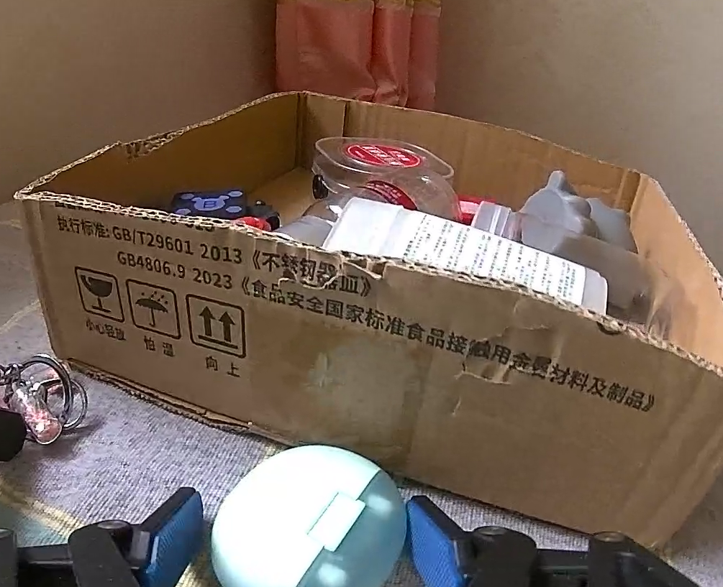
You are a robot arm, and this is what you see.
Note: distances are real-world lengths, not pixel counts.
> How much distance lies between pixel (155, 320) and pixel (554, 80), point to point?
~0.922 meters.
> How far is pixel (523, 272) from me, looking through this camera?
~0.155 meters.
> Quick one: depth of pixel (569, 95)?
~0.887 meters.
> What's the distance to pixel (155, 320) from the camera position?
~0.176 meters.
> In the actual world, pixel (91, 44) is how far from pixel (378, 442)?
~0.487 meters.
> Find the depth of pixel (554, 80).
~0.886 meters.
